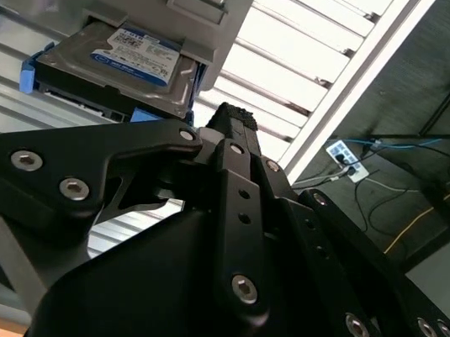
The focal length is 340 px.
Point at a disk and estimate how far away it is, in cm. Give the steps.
Location: (133, 61)
Endpoints: (56, 45), (190, 99)
Size in pixels = √((190 − 56)² + (99 − 45)²) = 144 px
Real size ≈ 10.0 cm
Distance from the camera = focal length × real size / size in pixels = 340 × 10.0 / 144 = 23.6 cm
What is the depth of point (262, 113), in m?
0.395
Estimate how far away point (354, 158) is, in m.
1.385
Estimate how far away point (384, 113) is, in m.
1.294
